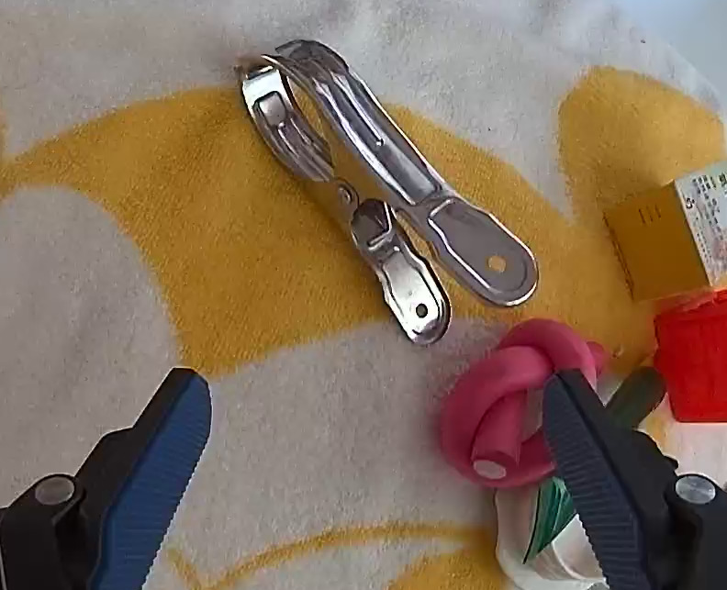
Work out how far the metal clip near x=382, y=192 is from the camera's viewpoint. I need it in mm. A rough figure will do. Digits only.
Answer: 158
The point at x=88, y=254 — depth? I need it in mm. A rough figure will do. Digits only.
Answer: 165
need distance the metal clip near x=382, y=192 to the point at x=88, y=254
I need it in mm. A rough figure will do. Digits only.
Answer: 95
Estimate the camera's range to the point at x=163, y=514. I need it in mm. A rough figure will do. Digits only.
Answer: 89
